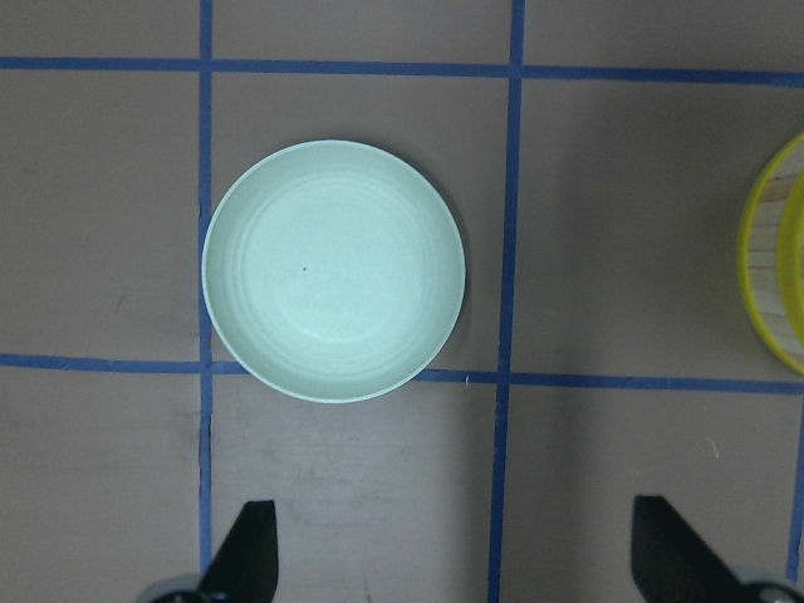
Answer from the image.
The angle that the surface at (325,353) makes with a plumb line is 81 deg.
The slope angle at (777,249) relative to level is 89 deg.
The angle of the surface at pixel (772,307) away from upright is 2 deg.
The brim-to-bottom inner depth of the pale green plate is 2 centimetres.
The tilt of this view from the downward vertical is 6 deg.
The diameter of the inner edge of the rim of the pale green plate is 19 centimetres.
